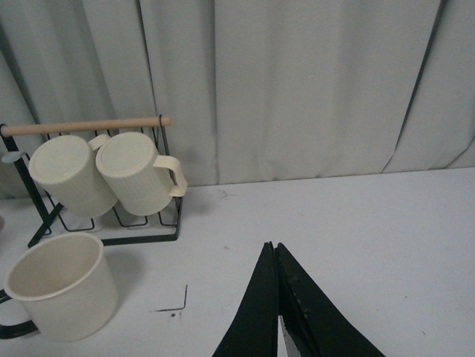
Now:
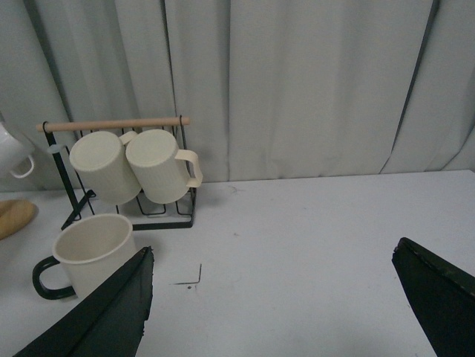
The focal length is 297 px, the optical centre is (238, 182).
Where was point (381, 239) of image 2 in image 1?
[388, 249]
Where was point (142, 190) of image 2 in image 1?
[118, 201]
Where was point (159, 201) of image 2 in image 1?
[139, 213]
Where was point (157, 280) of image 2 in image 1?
[136, 306]
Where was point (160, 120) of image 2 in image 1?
[138, 121]
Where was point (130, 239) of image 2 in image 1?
[102, 263]
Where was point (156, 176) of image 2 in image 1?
[132, 187]
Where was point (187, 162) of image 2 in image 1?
[168, 169]
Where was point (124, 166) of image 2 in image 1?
[94, 176]
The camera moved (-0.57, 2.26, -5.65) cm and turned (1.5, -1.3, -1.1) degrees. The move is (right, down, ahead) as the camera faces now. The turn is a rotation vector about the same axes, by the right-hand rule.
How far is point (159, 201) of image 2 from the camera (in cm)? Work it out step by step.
Same point in image 1: (139, 213)
Lens distortion: small
Without the rotation = (139, 213) rotated by (-1.5, 1.3, 1.1) degrees = (146, 219)
Parallax in y = 219 − 201 = 18 px
Pixels from centre = 219 − 182 = 37 px
Depth = (focal length × move down − pixels from centre × move ahead) ÷ parallax = (297 × 2.26 − 37 × (-5.65)) ÷ 18 = (671.22 − (-209.05)) ÷ 18 = 880.27 ÷ 18 = 48.9 cm
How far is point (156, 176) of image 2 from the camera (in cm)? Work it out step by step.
Same point in image 1: (132, 187)
Lens distortion: small
Without the rotation = (132, 187) rotated by (-1.5, 1.3, 1.1) degrees = (139, 193)
Parallax in x = 139 − 156 = -17 px
Pixels from centre = 139 − 238 = -99 px
Depth = (focal length × move right − pixels from centre × move ahead) ÷ parallax = (297 × (-0.57) − (-99) × (-5.65)) ÷ (-17) = (-169.29 − 559.35) ÷ (-17) = -728.64 ÷ (-17) = 42.9 cm
